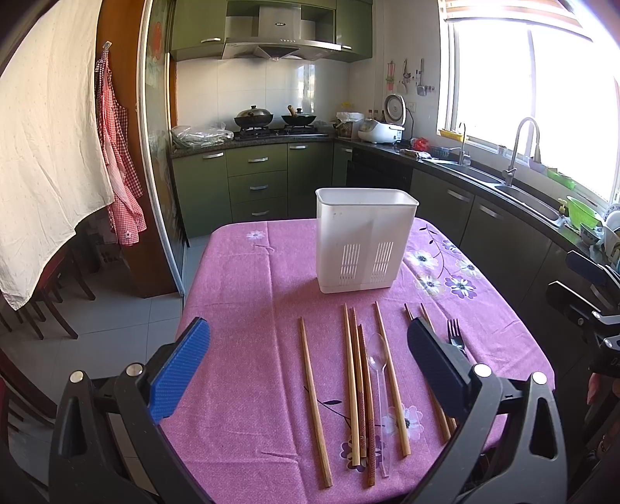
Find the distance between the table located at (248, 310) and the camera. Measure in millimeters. 352 mm.
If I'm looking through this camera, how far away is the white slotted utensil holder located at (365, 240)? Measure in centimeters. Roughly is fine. Depth: 33 cm.
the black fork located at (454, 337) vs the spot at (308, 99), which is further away The spot at (308, 99), it's more distant.
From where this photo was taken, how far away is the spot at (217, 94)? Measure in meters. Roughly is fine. It's roughly 1.67 m from the lens.
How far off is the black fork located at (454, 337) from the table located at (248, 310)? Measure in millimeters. Around 321 mm, point to point.
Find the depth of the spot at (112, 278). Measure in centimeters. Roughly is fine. Roughly 141 cm from the viewpoint.
